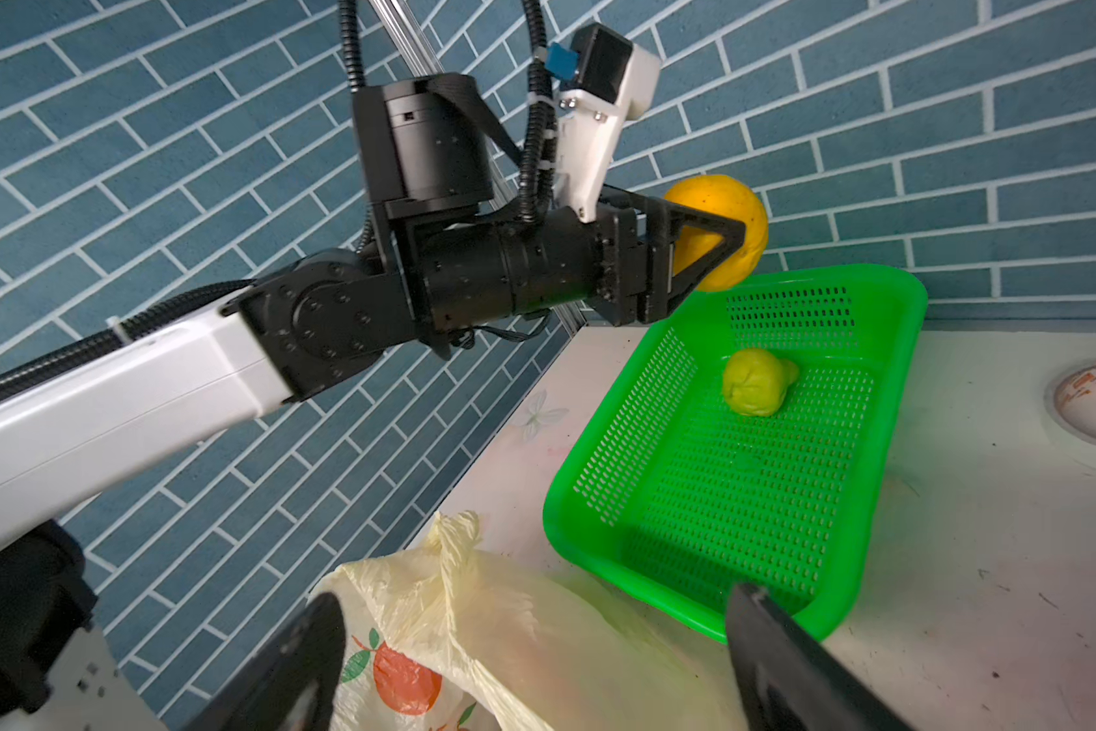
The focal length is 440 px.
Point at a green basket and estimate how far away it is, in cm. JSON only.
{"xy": [698, 498], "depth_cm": 47.1}
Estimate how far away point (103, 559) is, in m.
0.528
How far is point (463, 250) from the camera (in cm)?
22.4
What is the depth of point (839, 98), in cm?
42.1
